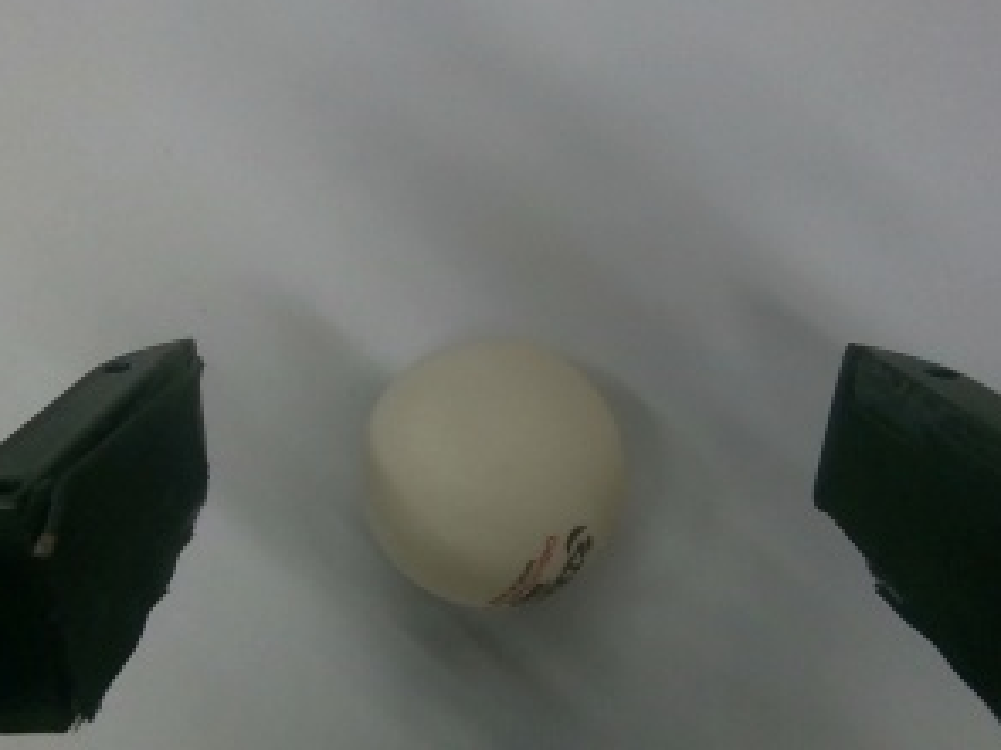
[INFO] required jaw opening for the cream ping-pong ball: 0.036 m
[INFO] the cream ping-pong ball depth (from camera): 0.098 m
